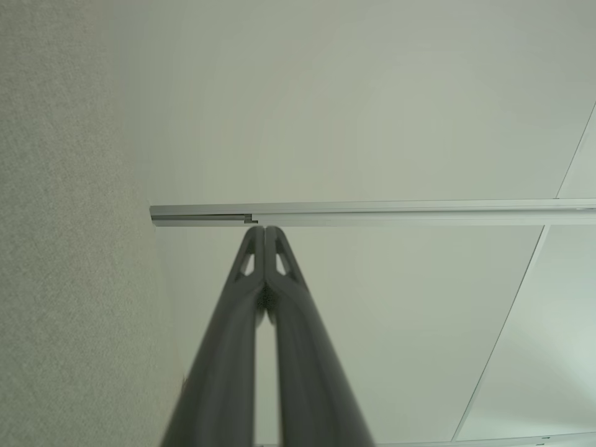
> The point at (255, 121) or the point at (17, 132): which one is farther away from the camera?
point at (255, 121)
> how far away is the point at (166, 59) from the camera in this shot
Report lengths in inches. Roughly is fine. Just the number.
22
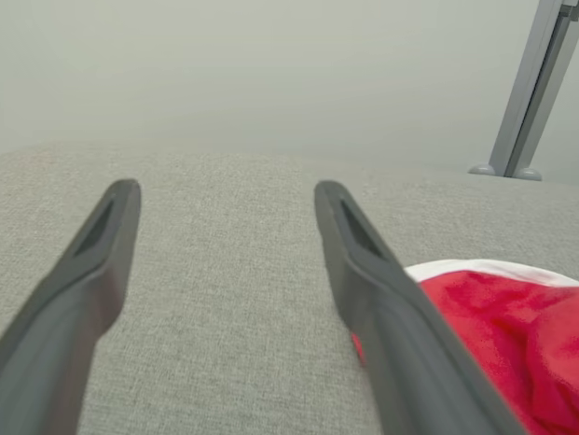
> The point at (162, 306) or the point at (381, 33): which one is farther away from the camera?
point at (381, 33)
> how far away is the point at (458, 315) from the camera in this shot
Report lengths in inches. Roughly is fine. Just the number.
10
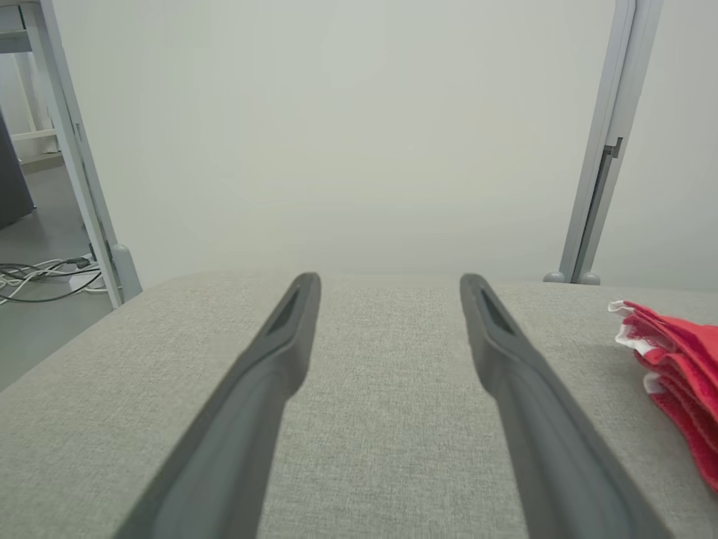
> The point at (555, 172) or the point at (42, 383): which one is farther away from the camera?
point at (555, 172)
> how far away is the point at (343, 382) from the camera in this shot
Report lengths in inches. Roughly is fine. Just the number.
11
